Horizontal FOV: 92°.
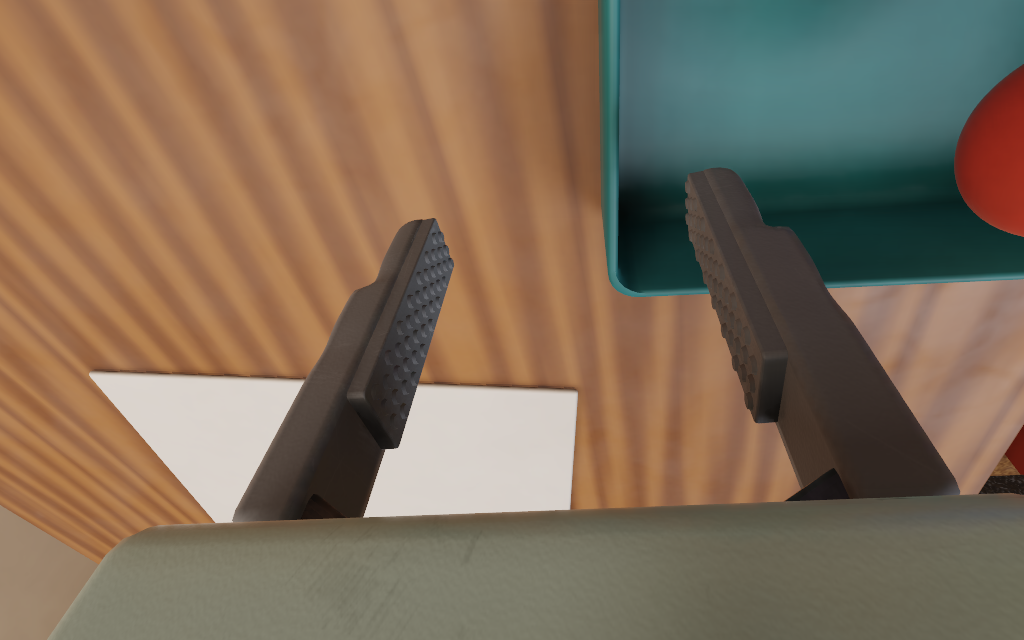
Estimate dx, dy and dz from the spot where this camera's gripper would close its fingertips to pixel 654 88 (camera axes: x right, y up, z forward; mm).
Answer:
(34, 47, 31)

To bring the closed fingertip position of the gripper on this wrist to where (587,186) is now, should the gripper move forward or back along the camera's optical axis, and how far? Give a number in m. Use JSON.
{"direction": "forward", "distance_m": 0.058}

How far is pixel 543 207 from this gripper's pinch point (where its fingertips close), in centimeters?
6.8

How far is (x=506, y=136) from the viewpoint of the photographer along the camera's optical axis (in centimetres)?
18.0

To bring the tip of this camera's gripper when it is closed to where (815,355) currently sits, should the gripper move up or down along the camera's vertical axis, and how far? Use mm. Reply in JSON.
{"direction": "down", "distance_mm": 33}

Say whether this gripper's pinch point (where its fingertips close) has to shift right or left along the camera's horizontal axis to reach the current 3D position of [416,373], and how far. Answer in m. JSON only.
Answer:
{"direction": "left", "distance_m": 0.033}

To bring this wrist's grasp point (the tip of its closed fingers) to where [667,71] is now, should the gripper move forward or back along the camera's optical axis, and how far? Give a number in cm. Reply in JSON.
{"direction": "forward", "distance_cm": 2.8}

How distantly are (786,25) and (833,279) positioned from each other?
77 millimetres

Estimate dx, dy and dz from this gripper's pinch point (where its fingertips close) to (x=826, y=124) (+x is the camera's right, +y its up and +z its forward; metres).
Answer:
(0.091, 0.036, 0.034)

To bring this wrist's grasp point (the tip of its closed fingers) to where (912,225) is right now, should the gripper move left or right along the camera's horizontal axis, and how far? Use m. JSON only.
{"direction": "right", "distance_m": 0.120}

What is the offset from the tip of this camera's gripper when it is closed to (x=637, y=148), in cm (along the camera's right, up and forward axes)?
(3.1, 3.2, 4.4)

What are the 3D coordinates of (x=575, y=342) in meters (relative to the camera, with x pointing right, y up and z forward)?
(0.031, -0.011, 0.242)

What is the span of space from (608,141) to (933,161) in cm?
12.6

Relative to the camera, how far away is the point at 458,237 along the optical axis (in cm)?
20.9

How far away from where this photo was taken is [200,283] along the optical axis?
0.783ft

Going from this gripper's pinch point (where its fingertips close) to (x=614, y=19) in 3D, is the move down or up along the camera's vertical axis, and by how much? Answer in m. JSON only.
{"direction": "up", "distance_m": 0.038}

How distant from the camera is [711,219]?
0.322ft

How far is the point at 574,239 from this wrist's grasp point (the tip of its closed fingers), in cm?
7.5

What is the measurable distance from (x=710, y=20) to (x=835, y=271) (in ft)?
0.28

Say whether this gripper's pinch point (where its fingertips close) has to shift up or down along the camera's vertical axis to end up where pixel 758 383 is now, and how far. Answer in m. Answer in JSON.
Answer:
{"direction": "down", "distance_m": 0.038}
